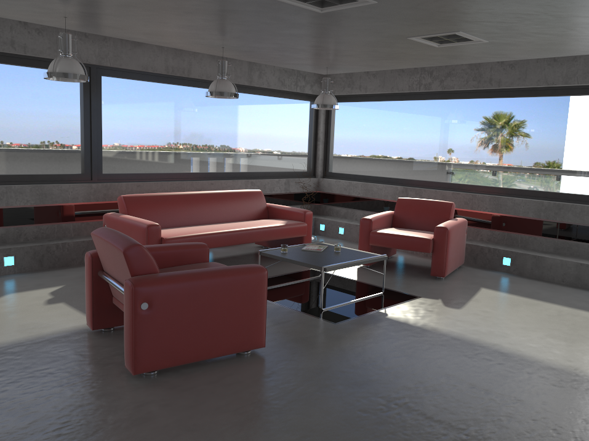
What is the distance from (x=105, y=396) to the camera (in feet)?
11.0

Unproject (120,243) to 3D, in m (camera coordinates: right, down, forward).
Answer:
(-1.19, 0.16, 3.74)

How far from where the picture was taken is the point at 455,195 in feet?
26.6

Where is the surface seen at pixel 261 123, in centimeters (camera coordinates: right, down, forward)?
(-54, -161, 909)

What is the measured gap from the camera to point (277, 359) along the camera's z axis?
4.04 meters

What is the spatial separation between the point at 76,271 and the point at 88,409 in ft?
11.5

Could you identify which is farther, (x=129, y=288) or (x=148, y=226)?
(x=148, y=226)

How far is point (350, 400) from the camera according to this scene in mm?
3435

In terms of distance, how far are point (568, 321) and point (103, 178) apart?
5.73 m

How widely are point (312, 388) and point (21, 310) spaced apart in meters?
2.91

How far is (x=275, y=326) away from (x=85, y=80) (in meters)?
2.88

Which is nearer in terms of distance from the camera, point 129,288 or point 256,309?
point 129,288

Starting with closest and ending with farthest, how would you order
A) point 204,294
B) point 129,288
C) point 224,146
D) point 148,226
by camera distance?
1. point 129,288
2. point 204,294
3. point 148,226
4. point 224,146

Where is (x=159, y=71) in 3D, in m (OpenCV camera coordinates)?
(-1.84, -2.04, 7.49)

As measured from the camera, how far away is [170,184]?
783 cm

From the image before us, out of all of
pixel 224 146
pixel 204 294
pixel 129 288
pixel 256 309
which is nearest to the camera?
pixel 129 288

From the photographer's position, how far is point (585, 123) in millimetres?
6938

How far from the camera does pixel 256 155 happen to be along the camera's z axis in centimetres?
911

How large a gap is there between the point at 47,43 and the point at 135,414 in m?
4.97

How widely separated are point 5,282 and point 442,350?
14.8ft

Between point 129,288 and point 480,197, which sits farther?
point 480,197

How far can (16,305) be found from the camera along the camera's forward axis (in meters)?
5.05

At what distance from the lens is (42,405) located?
3.23m
